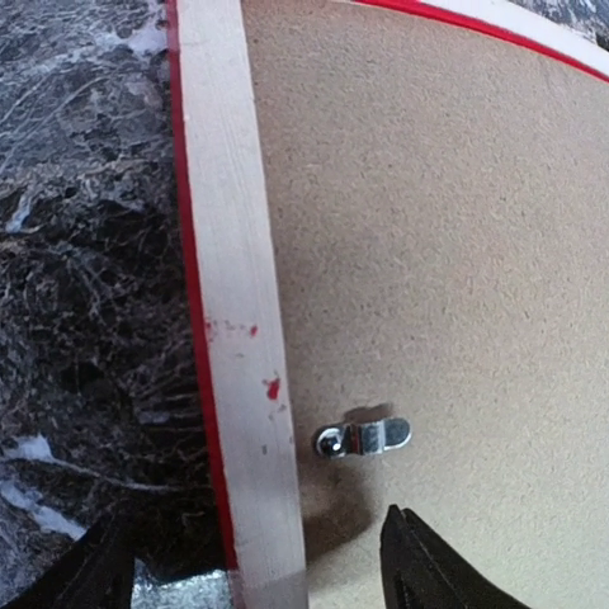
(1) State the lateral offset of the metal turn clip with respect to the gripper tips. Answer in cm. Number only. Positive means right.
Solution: 2.4
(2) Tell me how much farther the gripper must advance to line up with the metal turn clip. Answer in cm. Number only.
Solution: 1.4
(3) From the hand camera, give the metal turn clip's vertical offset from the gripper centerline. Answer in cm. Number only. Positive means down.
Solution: -1.9
